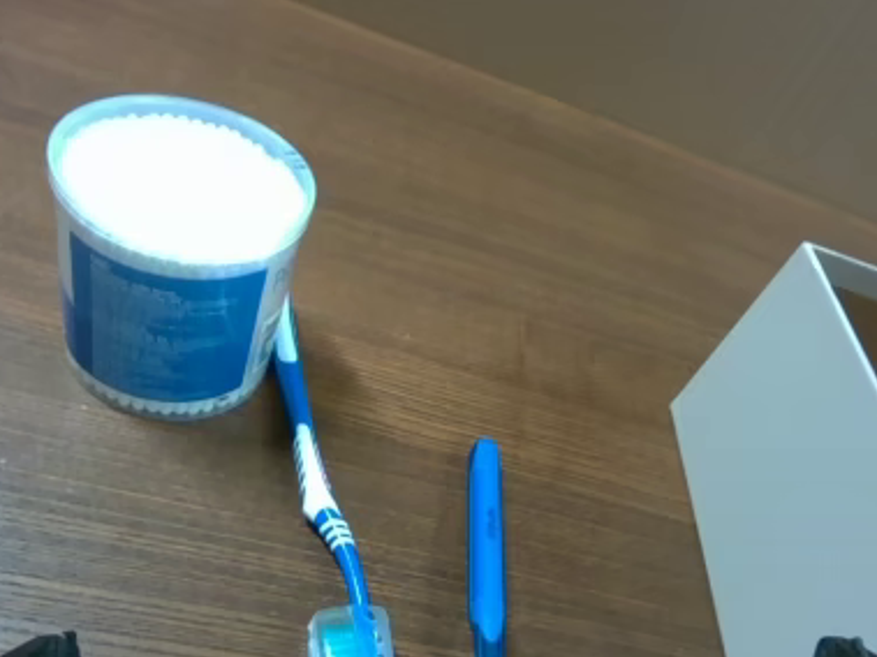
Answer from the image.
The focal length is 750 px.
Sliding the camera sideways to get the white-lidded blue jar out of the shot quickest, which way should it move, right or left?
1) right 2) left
1
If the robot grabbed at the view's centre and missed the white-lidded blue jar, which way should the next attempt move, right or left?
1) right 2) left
2
